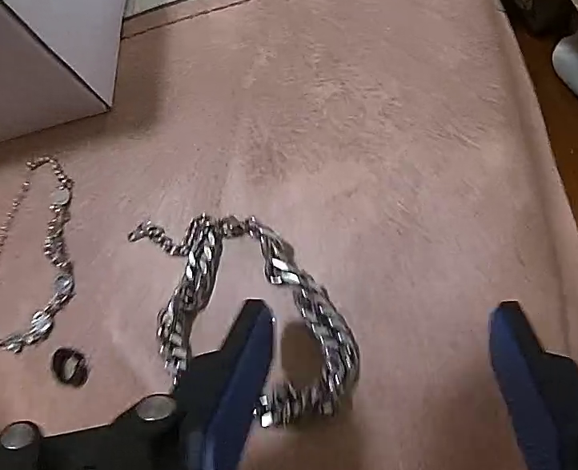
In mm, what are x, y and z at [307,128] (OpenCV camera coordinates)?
(5, -34, 155)

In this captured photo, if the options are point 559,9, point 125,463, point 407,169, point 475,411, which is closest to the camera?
point 125,463

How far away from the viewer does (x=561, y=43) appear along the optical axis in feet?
1.740

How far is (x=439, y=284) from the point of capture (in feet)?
0.442

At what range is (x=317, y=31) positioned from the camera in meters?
0.163

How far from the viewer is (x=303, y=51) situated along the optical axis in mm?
162

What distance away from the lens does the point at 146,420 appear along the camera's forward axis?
81 mm

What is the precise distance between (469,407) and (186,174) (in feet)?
0.370

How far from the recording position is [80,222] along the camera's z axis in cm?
16.8

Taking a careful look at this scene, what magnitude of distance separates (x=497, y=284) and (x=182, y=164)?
0.106 m

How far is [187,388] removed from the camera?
91mm

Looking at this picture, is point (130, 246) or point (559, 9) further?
point (559, 9)

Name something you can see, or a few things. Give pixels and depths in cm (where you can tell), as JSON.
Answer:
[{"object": "pink cloth", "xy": [384, 137], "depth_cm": 14.8}, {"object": "thick silver chain", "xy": [326, 326]}, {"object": "thinner chain bracelet", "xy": [36, 257]}]

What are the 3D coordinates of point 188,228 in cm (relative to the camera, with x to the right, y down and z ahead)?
(-3.2, -0.2, 15.6)

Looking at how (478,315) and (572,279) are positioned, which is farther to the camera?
(572,279)

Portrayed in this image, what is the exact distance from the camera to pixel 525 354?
0.295 feet

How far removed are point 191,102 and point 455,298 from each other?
0.109 m
